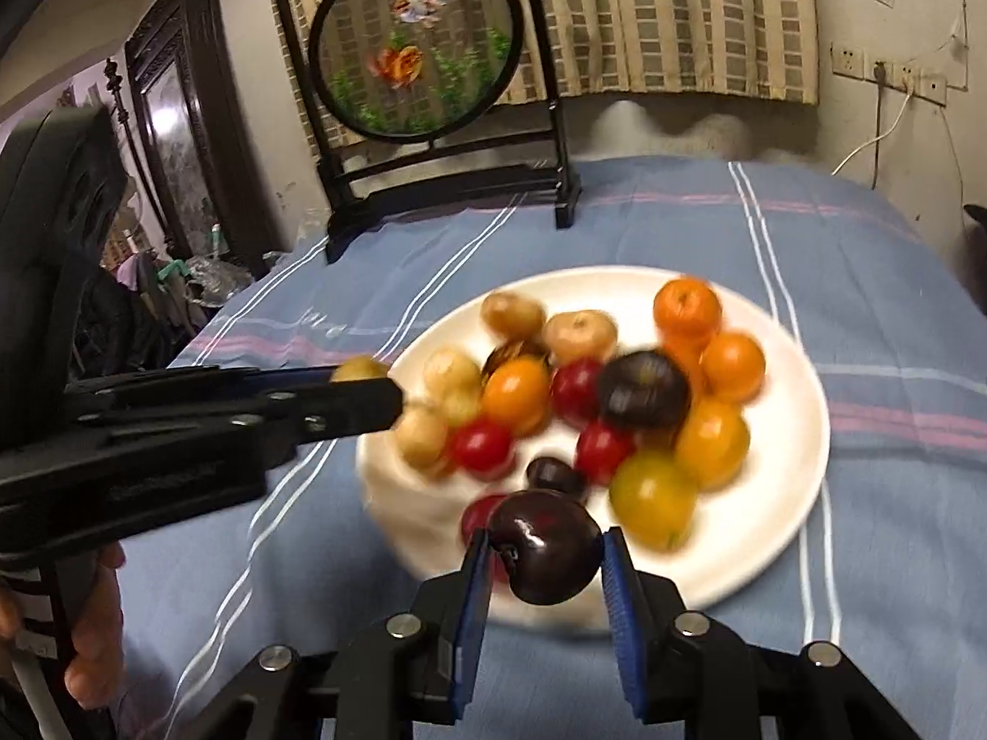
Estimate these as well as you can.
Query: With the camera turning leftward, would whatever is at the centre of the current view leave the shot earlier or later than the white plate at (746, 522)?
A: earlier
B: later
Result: B
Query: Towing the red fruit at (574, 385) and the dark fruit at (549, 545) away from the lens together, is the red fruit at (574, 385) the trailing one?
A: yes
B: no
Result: B
